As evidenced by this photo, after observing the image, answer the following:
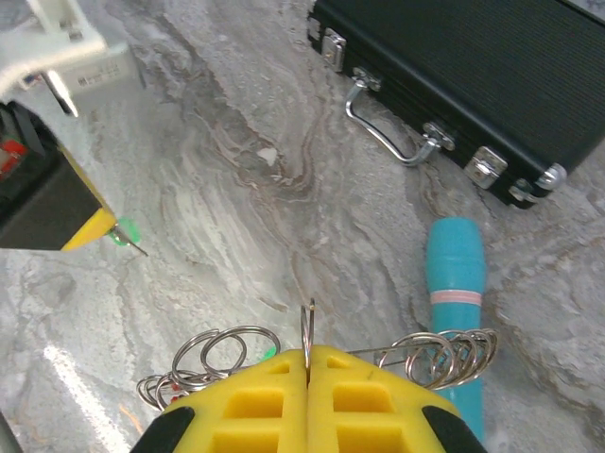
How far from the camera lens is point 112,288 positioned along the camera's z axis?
0.306 metres

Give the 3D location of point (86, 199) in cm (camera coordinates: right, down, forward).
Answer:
(-12.1, -1.5, 20.4)

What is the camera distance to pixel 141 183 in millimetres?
349

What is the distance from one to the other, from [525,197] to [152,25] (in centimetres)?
45.1

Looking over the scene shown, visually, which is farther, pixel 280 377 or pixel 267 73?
pixel 267 73

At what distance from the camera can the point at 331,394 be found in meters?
0.069

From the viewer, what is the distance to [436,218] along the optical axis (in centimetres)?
33.9

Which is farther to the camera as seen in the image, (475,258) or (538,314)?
(538,314)

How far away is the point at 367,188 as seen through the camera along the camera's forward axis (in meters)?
0.352

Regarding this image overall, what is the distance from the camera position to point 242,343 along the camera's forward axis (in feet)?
0.951

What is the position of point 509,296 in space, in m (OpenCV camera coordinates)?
(0.173, 0.059, 0.309)

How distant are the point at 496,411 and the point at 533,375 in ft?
0.139

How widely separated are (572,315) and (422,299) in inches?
4.93

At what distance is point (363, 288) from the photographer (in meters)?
0.310

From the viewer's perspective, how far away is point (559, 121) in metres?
0.307

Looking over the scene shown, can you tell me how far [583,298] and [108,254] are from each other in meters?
0.409

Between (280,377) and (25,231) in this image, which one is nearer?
(280,377)
